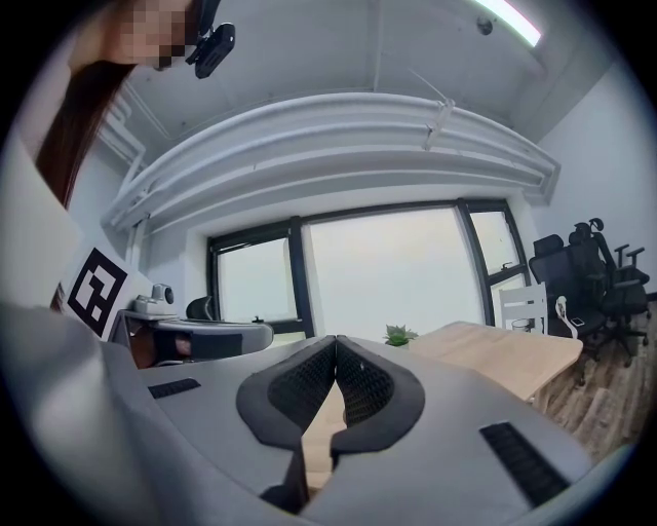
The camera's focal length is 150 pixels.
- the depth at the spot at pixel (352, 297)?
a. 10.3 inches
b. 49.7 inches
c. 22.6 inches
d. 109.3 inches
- b.
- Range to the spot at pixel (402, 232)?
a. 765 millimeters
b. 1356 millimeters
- b.
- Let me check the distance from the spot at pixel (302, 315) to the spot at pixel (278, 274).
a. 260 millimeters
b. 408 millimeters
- b.
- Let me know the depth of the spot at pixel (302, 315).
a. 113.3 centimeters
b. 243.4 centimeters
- a.
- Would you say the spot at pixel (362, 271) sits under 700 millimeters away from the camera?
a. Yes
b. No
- b.
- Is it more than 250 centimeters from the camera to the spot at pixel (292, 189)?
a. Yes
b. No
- b.
